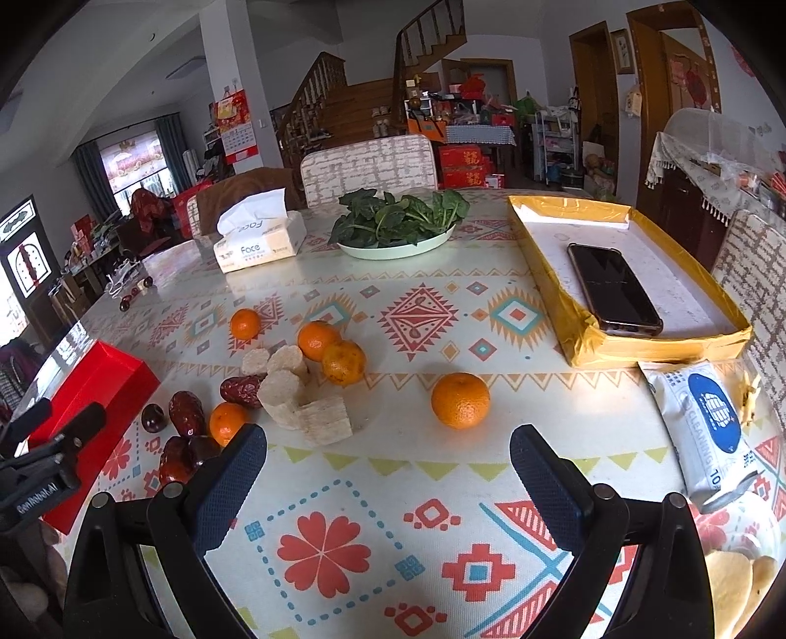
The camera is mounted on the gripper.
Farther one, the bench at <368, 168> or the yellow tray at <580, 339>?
The bench.
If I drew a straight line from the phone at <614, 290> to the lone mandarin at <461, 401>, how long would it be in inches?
8.4 inches.
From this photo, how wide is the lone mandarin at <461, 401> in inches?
1.4 inches.
